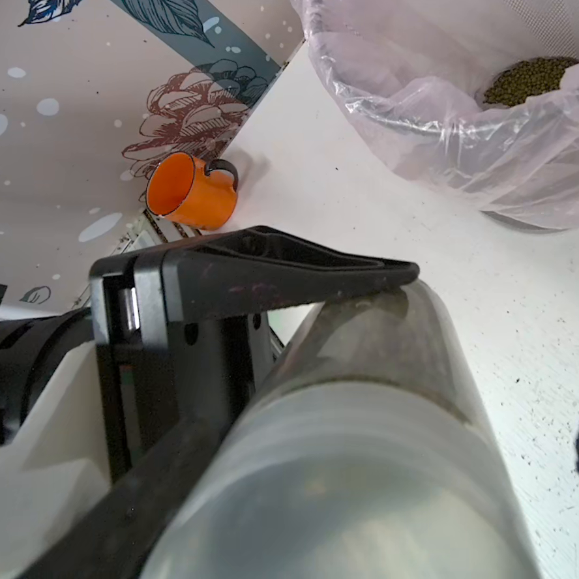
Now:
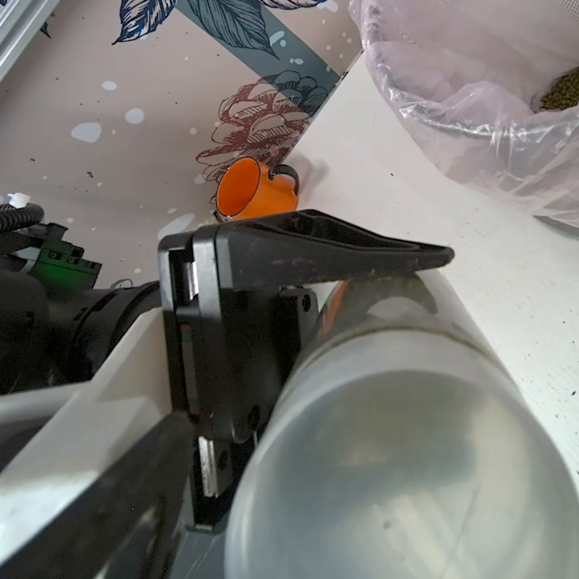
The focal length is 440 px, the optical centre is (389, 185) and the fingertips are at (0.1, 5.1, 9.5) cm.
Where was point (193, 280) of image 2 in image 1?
[132, 308]
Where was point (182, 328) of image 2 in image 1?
[122, 369]
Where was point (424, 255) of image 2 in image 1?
[391, 273]
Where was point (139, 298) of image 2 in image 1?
[61, 329]
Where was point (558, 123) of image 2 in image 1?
[506, 121]
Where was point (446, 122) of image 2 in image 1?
[394, 118]
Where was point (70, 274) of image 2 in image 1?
out of view
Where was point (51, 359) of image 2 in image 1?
out of view
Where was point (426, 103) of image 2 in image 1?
[373, 99]
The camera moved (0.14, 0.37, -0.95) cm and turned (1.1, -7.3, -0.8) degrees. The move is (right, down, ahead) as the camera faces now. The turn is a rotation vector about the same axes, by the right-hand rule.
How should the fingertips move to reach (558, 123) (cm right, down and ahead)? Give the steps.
In image 1: (506, 121)
Lens distortion: small
Corrected for the turn = (506, 121) rotated by (-1.1, 7.3, 0.8) degrees = (569, 129)
Parallax in x = 569 - 558 = 11 px
Pixels from centre = 569 - 389 = 180 px
Depth = (focal length * move right - pixels from centre * move ahead) / parallax = (440 * 0.14 - 180 * (-0.95)) / 11 = (61.6 - (-171)) / 11 = 232.6 / 11 = 21.1 cm
Right of the camera ~ 8.1 cm
Down from the camera ~ -2.8 cm
Offset = (right, down, depth) - fingertips = (8.1, -2.8, 21.1) - (0.1, 5.1, 9.5) = (8.0, -7.9, 11.6) cm
Would closing now pinch that exact spot? no
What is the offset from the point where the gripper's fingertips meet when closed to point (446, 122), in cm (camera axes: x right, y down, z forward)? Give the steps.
In image 1: (394, 118)
Lens distortion: small
Corrected for the turn = (394, 118) rotated by (-1.1, 7.3, 0.8) degrees = (451, 126)
Parallax in x = 451 - 446 = 5 px, too small to triangulate
Depth by eye ~ 24.4 cm
Right of the camera ~ 3.2 cm
Down from the camera ~ -3.3 cm
Offset = (right, down, depth) - fingertips = (3.2, -3.3, 24.4) - (0.1, 5.1, 9.5) = (3.1, -8.4, 14.9) cm
Would closing now pinch that exact spot? no
